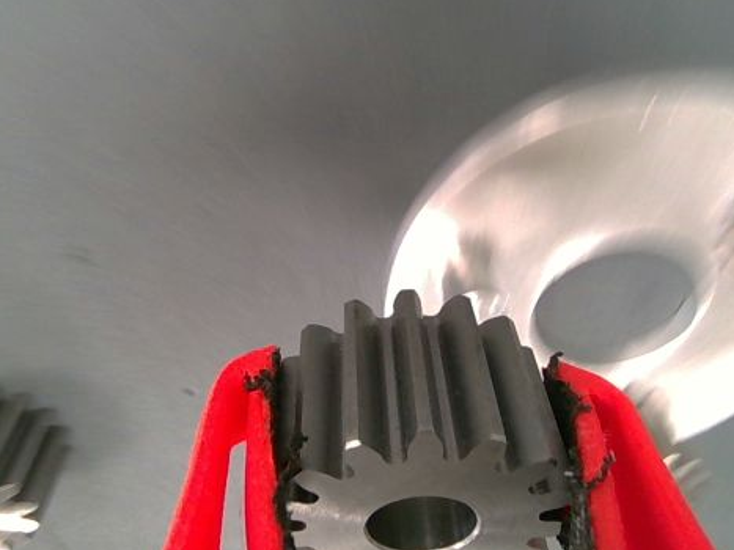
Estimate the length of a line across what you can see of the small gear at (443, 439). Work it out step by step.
Actual size ≈ 3.3 cm
Edges: (298, 462), (555, 423)
Size in the image = √((555 − 298)² + (462 − 423)²) = 260 px
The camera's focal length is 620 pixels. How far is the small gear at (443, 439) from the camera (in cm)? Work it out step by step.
Depth = focal length × actual size / size in the image = 620 × 3.3 / 260 = 7.9 cm
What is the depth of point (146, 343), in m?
0.189
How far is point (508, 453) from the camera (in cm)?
7.8
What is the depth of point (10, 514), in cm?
18.9
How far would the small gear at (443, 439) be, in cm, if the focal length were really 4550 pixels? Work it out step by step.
Depth = focal length × actual size / size in the image = 4550 × 3.3 / 260 = 57.8 cm
